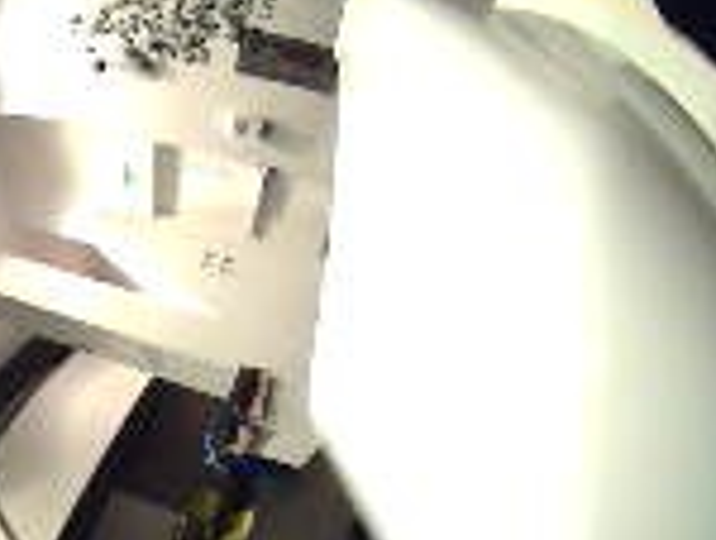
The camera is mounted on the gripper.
**Question:** Would you say the surface at (183, 107) sits under 500cm away from the camera?
**Answer:** Yes.

**Question:** Work out how far the surface at (11, 64) is from the camera's viewpoint. Answer in centimeters.
**Answer:** 208cm.

**Question:** Depth estimate for the surface at (21, 198), please. Answer in centimeters.
**Answer:** 317cm.

**Question:** Is the surface at (31, 499) further away from the camera than the surface at (83, 408)?
**Answer:** No.

**Question:** depth of the surface at (16, 207)
Answer in centimeters.
**Answer:** 324cm.

**Question:** What depth does the camera see the surface at (260, 203) at? Answer in centimeters.
**Answer:** 360cm.

**Question:** Estimate the true distance between the surface at (16, 207) and the surface at (11, 64). Answer in centimeters.
**Answer:** 205cm.

